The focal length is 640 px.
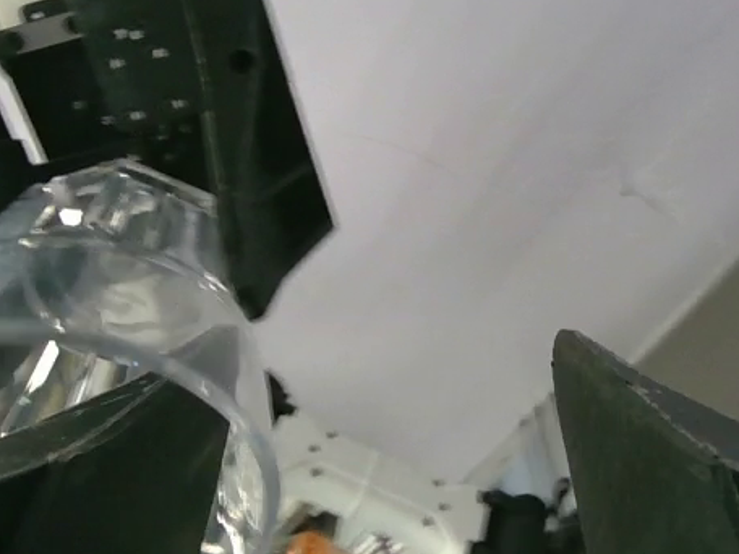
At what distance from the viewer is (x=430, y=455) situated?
928 mm

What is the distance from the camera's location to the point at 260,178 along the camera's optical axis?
0.639ft

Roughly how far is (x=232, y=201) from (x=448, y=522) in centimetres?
43.9

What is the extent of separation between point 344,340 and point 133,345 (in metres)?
0.742

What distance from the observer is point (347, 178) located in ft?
2.489

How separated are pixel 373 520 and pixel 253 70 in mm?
435

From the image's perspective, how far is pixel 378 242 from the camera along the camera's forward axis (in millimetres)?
791

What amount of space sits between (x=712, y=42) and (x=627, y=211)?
0.203m

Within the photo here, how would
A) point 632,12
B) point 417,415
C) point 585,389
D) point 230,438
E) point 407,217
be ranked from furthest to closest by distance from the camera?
1. point 417,415
2. point 407,217
3. point 632,12
4. point 230,438
5. point 585,389

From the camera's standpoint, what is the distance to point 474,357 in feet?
2.783

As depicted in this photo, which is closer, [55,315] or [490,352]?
[55,315]

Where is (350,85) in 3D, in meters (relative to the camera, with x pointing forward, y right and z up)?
(0.708, -0.020, 0.215)

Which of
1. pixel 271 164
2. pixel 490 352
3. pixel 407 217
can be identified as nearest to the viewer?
pixel 271 164

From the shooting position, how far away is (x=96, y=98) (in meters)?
0.221

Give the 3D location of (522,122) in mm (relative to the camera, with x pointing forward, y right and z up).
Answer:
(704, 174, 175)

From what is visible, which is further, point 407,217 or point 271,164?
point 407,217

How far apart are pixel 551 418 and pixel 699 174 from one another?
0.358 meters

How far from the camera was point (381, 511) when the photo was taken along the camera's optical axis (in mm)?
529

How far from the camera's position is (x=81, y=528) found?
7.9 centimetres

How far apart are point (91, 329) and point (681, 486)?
10.4 cm

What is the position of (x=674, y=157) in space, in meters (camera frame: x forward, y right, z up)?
(0.699, 0.350, 0.136)

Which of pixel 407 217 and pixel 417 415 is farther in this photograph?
pixel 417 415

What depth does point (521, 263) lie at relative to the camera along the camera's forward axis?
0.780 m
